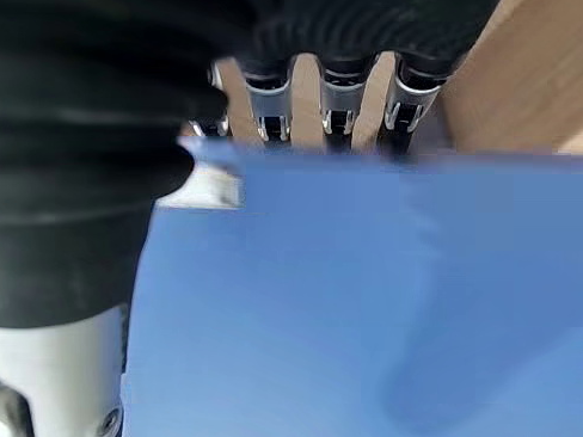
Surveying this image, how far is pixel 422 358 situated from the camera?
0.134 metres

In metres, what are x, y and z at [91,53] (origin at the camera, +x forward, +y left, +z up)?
(0.041, 0.021, 0.018)

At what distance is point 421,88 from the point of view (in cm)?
13.2

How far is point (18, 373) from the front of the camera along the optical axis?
5.3 cm

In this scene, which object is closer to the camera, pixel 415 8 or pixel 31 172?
pixel 31 172

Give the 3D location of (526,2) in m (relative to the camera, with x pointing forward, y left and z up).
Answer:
(0.546, -0.309, 0.283)

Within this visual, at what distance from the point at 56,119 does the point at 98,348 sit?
37mm

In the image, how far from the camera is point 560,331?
5.48 inches

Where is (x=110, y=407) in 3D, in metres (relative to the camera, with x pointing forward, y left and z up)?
(0.068, 0.035, -0.036)

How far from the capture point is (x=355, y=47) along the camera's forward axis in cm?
6.9

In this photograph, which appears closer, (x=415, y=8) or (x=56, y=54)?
(x=56, y=54)

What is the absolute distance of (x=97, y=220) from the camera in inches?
1.92

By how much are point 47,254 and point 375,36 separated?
0.061 meters

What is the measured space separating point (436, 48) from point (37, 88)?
68 millimetres

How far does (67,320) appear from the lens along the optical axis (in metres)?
0.053

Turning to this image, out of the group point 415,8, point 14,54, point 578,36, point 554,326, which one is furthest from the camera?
point 578,36

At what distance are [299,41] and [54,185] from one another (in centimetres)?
4.5

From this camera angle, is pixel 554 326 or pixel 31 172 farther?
pixel 554 326

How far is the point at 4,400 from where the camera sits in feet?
0.180

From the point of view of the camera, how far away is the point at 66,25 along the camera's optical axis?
3.8 centimetres

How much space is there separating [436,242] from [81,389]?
0.305ft

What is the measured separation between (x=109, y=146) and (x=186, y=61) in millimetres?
15

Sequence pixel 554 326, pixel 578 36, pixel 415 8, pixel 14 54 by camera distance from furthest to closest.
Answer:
pixel 578 36
pixel 554 326
pixel 415 8
pixel 14 54
